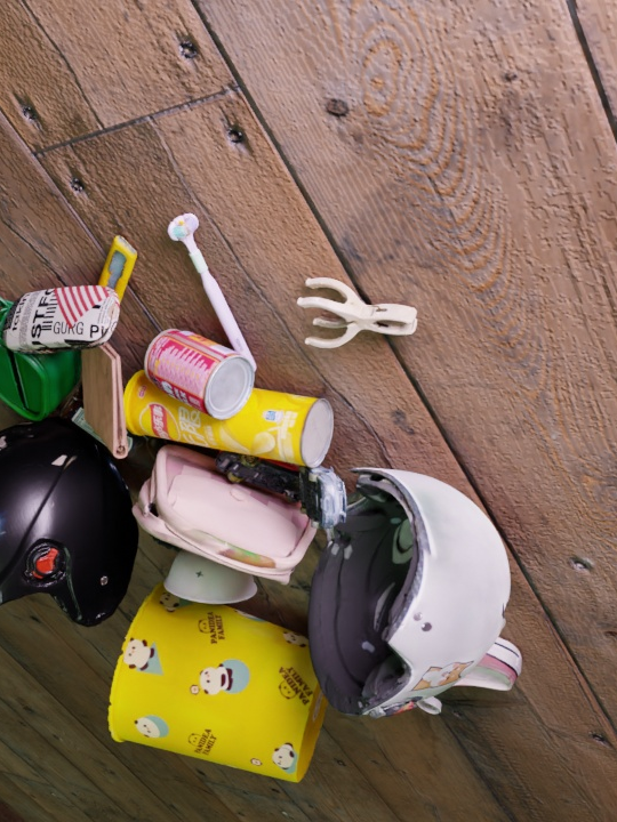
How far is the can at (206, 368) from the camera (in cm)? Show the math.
Edge pixels: (147, 347), (249, 397)
True size parallel to the image plane ≈ 11.0 cm
Size in pixels = √((249 − 147)² + (397 − 347)²) = 114 px
Focal length ≈ 1050 px
Depth = focal length × true size / size in pixels = 1050 × 11.0 / 114 = 101.3 cm
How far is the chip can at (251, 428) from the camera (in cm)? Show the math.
Edge pixels: (123, 400), (333, 434)
True size parallel to the image plane ≈ 21.7 cm
Size in pixels = √((333 − 123)² + (434 − 400)²) = 213 px
Depth = focal length × true size / size in pixels = 1050 × 21.7 / 213 = 107.0 cm
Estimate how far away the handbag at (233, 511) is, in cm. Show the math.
Edge pixels: (146, 481), (305, 553)
True size parallel to the image plane ≈ 18.1 cm
Size in pixels = √((305 − 146)² + (553 − 481)²) = 175 px
Depth = focal length × true size / size in pixels = 1050 × 18.1 / 175 = 108.6 cm
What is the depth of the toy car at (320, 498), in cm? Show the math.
Edge pixels: (323, 466), (323, 530)
True size parallel to the image plane ≈ 6.2 cm
Size in pixels = 530 − 466 = 64 px
Depth = focal length × true size / size in pixels = 1050 × 6.2 / 64 = 101.7 cm
